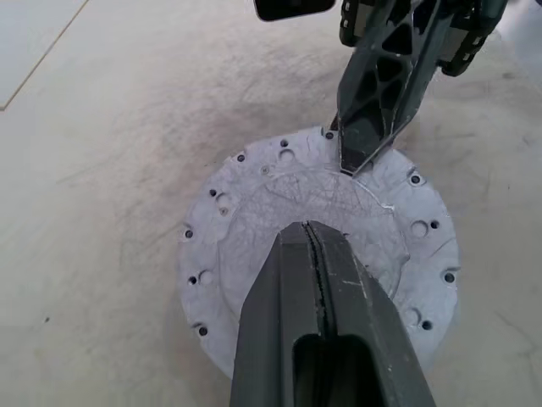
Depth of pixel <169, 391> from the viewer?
about 128 mm
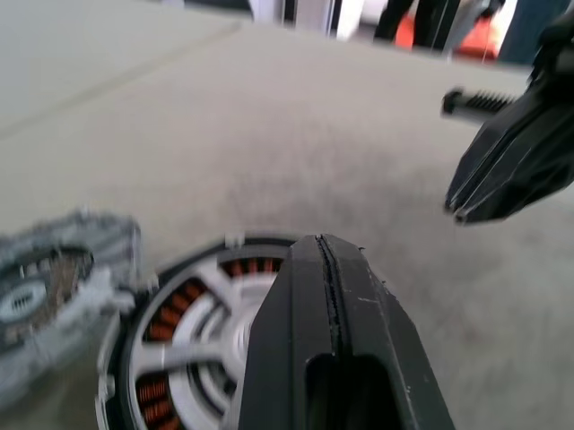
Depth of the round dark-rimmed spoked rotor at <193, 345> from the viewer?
about 116 mm
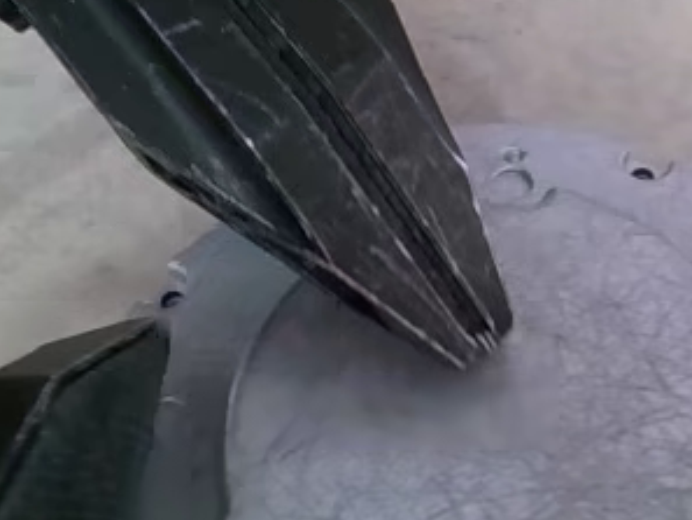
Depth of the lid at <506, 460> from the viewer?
about 93 mm
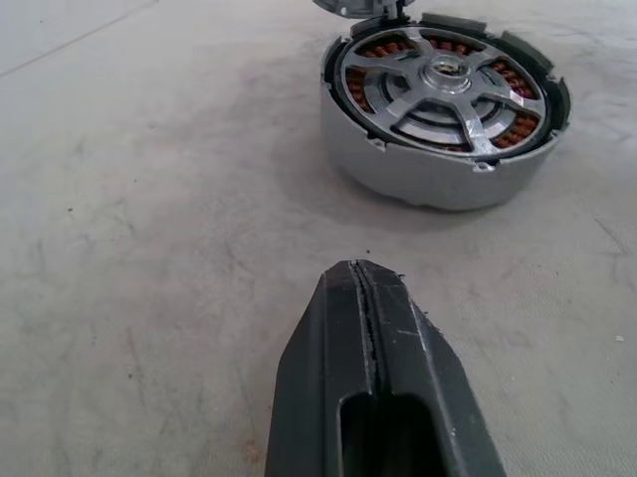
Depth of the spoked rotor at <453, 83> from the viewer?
about 138 mm
